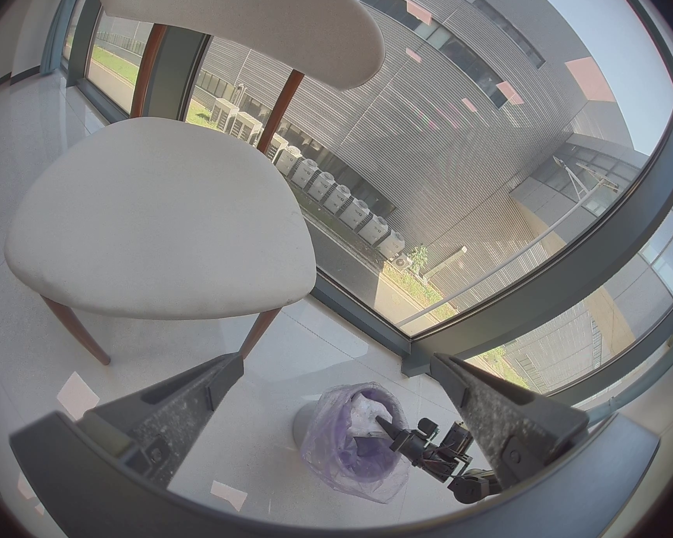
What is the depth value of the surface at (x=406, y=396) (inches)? Approximately 31.3 in.
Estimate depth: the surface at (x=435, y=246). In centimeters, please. Approximately 65.2 cm.
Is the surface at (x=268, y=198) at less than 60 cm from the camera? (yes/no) Yes.
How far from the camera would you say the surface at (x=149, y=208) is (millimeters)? Approximately 160 mm.
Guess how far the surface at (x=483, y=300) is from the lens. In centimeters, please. Approximately 70.7 cm.
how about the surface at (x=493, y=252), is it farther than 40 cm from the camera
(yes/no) Yes.
